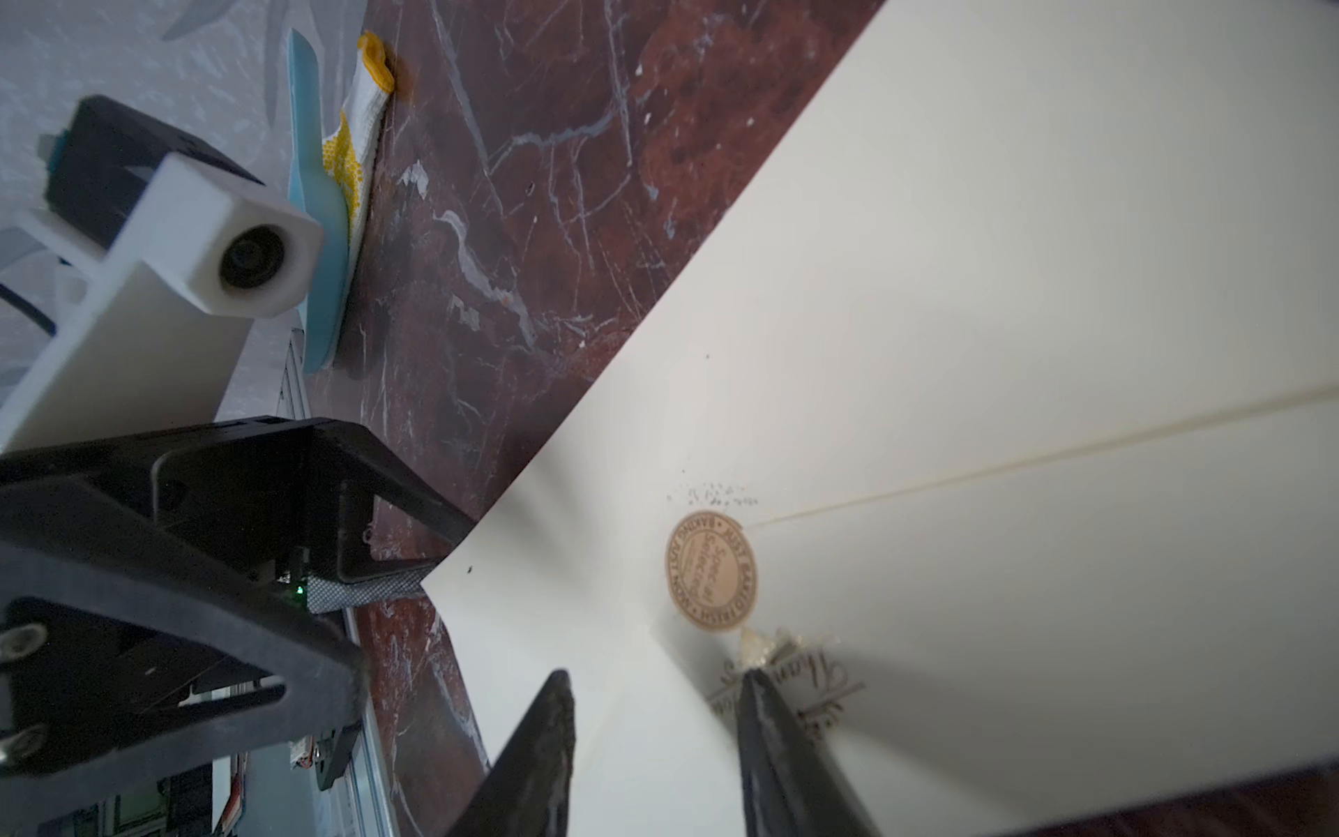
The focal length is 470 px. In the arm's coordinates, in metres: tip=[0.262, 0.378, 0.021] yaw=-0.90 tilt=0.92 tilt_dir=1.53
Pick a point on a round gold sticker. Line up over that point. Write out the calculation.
Round gold sticker: pixel (708, 556)
Spot straight below the gripper: (702, 668)
Error right in the picture ≈ 0.002 m
Error up in the picture ≈ 0.024 m
Picture right, in the arm's axes = (cos(yaw), sin(yaw)) = (cos(-0.90), sin(-0.90)) = (0.622, -0.783)
Picture up, in the arm's axes = (-sin(yaw), cos(yaw)) = (0.783, 0.622)
Move = error right * picture right + error up * picture up = 0.002 * (0.622, -0.783) + 0.024 * (0.783, 0.622) = (0.020, 0.013) m
Goal = tip + move = (0.262, 0.378) + (0.020, 0.013) = (0.282, 0.391) m
Length of the move = sqrt(0.020^2 + 0.013^2) = 0.024 m
Lined up before the move (within 0.02 m)? 0.024 >= 0.02, so no
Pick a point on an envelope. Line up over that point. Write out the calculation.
Envelope: pixel (950, 443)
Spot straight below the gripper: (702, 668)
Error right in the picture ≈ 0.049 m
Error up in the picture ≈ 0.046 m
Picture right, in the arm's axes = (cos(yaw), sin(yaw)) = (cos(-0.90), sin(-0.90)) = (0.622, -0.783)
Picture up, in the arm's axes = (-sin(yaw), cos(yaw)) = (0.783, 0.622)
Move = error right * picture right + error up * picture up = 0.049 * (0.622, -0.783) + 0.046 * (0.783, 0.622) = (0.066, -0.010) m
Goal = tip + move = (0.262, 0.378) + (0.066, -0.010) = (0.328, 0.368) m
Length of the move = sqrt(0.066^2 + (-0.010)^2) = 0.067 m
Lined up before the move (within 0.02 m)? 0.067 >= 0.02, so no
